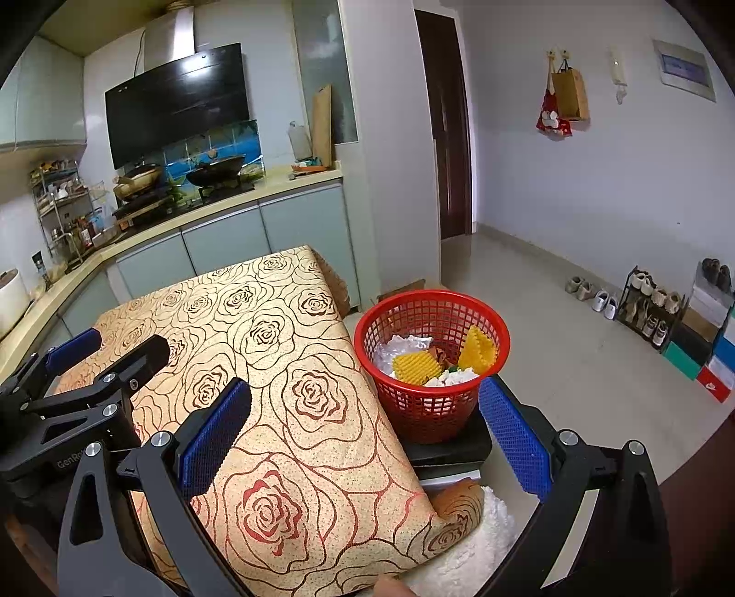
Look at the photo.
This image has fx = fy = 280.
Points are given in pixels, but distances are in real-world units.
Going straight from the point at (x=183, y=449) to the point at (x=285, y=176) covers 147 centimeters.
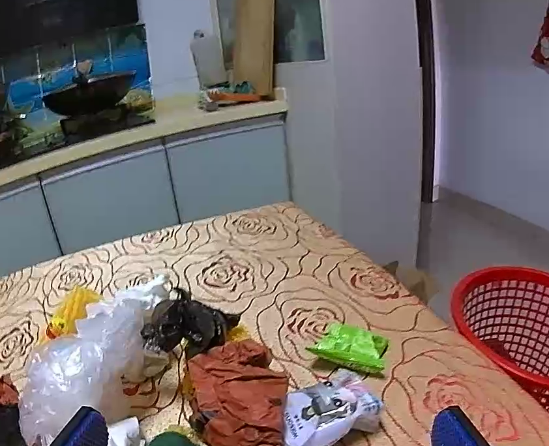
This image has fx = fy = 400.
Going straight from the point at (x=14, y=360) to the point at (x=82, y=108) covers 101 centimeters.
